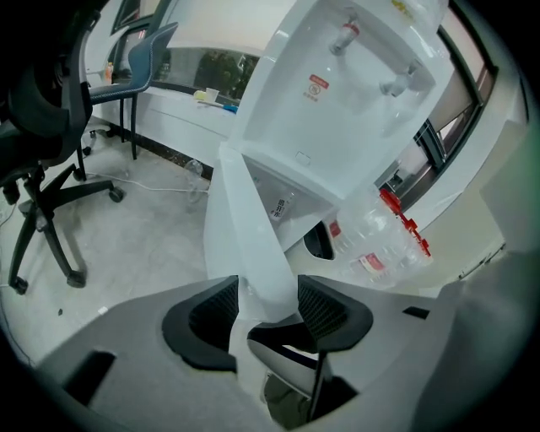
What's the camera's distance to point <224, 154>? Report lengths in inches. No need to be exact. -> Depth: 8 in.
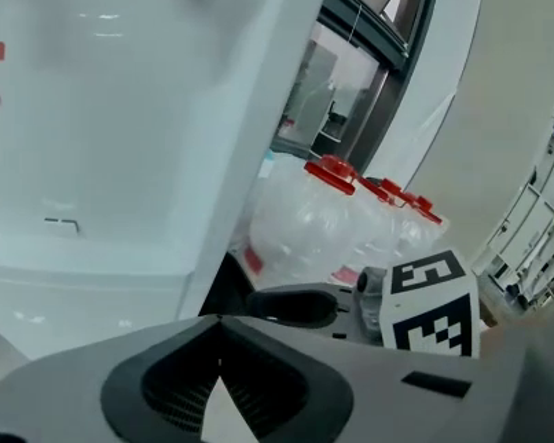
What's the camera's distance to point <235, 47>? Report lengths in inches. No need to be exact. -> Depth: 4 in.
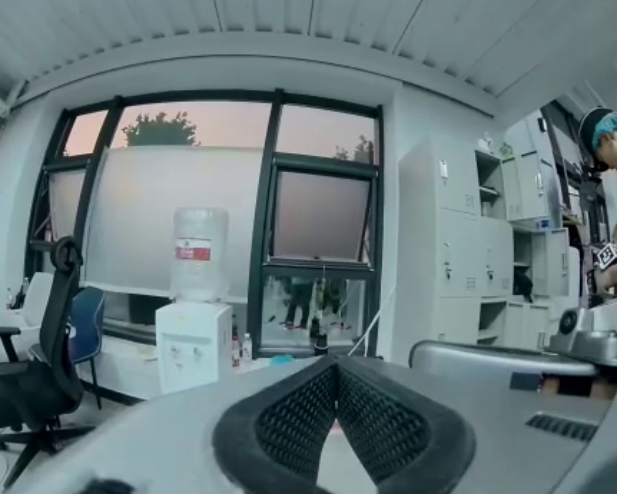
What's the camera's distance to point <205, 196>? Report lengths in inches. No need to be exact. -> Depth: 67 in.
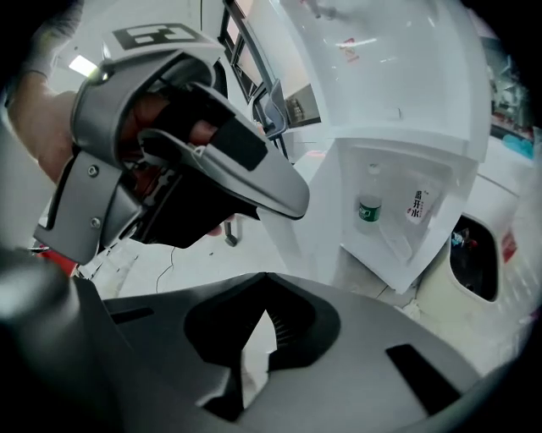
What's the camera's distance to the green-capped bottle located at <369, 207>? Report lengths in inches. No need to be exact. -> Depth: 12 in.
